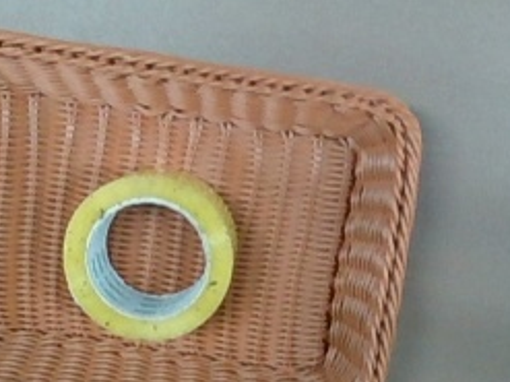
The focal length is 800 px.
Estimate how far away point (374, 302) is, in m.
0.536
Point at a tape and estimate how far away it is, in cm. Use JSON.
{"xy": [79, 263], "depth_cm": 53.0}
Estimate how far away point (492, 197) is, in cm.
58.5
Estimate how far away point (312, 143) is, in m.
0.571
